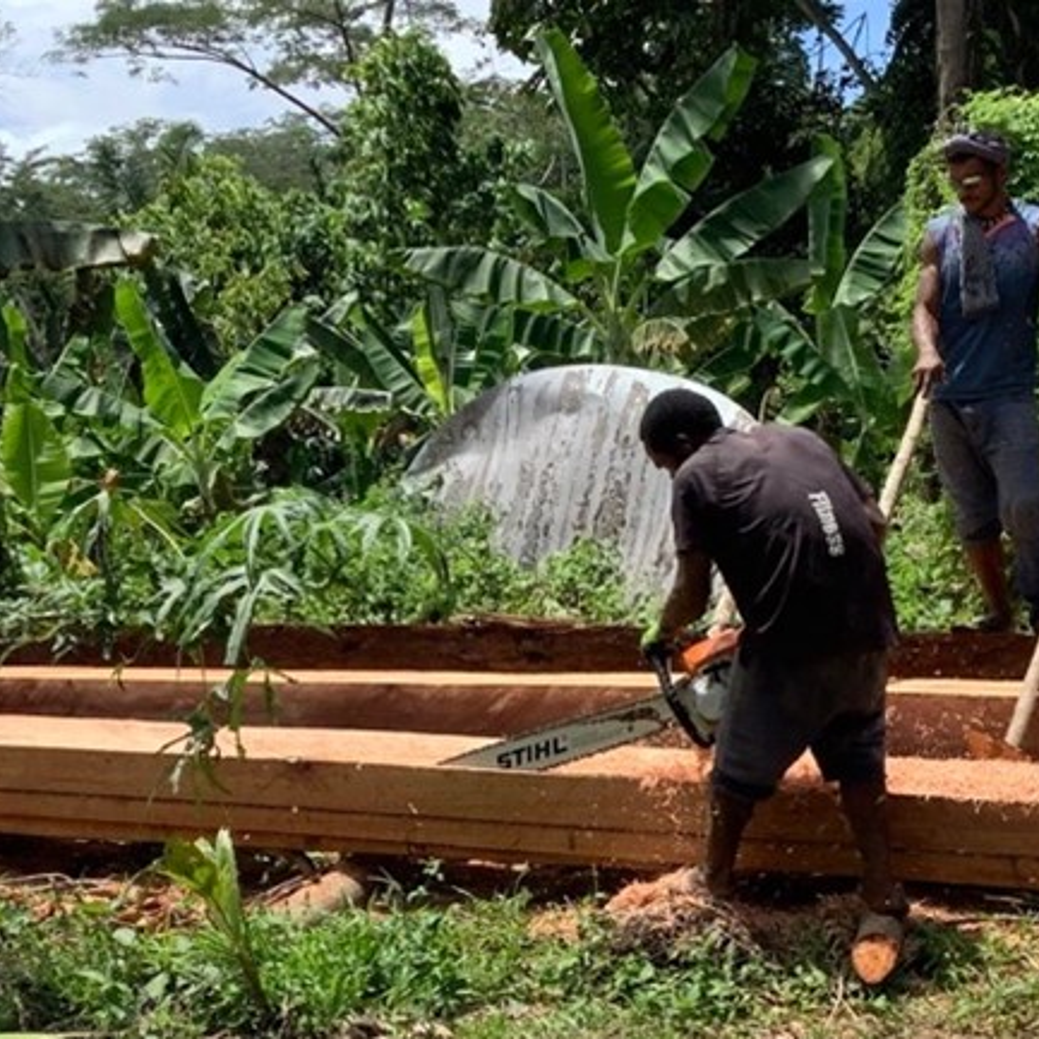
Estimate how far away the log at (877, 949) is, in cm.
421.1
